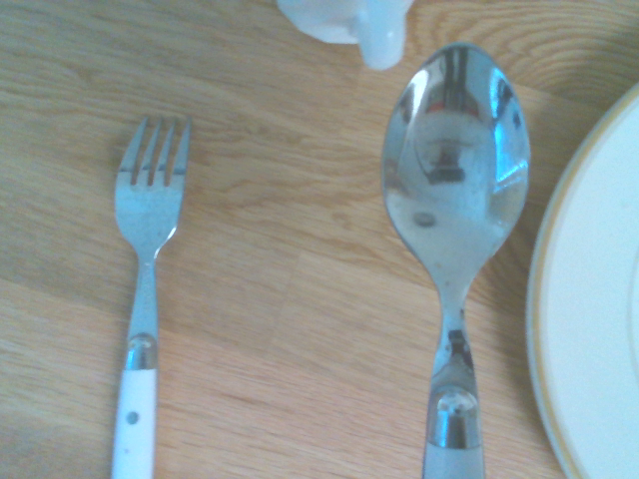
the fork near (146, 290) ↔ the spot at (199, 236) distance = 3.3 cm
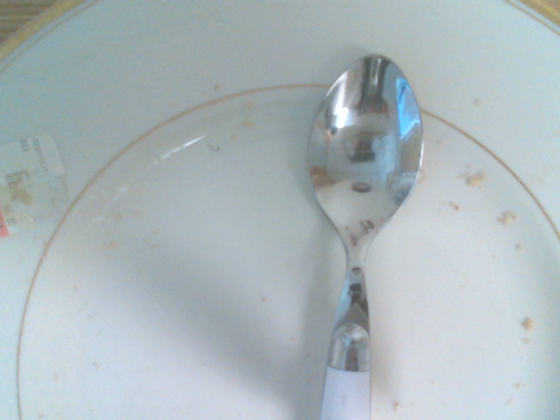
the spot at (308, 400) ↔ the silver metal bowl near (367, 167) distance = 7.6 cm
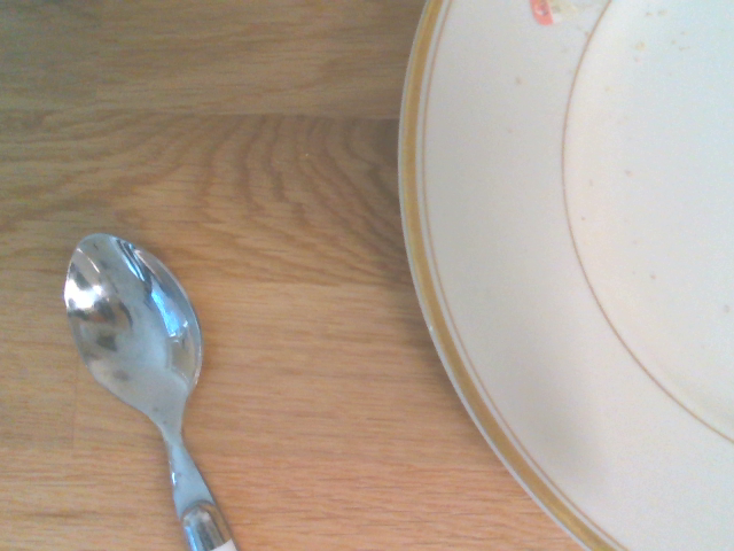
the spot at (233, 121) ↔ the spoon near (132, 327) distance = 6.8 cm
